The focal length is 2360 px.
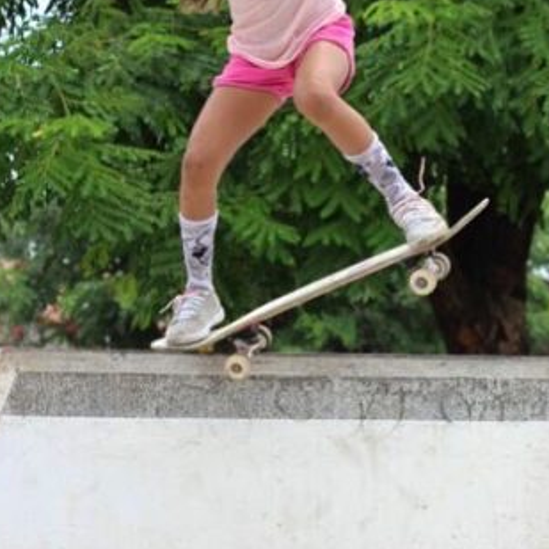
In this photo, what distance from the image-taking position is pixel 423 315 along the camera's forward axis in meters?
36.0

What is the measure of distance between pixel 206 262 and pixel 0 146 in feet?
21.8

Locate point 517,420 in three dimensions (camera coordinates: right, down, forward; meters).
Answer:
(0.87, 0.52, 8.43)

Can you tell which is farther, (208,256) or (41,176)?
(41,176)

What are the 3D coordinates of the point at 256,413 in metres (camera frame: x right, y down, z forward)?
(-0.06, 0.47, 7.91)

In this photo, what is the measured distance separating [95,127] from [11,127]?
53 centimetres

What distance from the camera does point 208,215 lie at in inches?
328

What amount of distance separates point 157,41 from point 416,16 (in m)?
1.91

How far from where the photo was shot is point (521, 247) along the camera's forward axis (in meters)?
17.9

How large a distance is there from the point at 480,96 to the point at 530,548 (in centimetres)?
633

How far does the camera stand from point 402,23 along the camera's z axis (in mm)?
14032

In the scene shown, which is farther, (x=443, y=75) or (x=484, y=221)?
(x=484, y=221)

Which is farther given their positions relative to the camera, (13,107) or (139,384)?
(13,107)

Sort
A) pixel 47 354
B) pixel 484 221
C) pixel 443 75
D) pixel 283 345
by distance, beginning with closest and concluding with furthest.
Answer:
pixel 47 354, pixel 443 75, pixel 484 221, pixel 283 345

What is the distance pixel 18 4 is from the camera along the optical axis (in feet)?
55.4

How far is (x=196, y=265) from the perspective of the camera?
8.28 meters

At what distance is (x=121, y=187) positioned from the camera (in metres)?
14.3

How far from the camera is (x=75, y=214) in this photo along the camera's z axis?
47.4 ft

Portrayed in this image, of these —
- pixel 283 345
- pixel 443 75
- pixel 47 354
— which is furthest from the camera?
pixel 283 345

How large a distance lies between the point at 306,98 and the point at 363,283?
8561mm

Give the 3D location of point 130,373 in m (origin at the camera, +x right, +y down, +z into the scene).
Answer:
(-0.47, 0.32, 7.65)

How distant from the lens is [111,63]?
14.9 metres

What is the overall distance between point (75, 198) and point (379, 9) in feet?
7.11
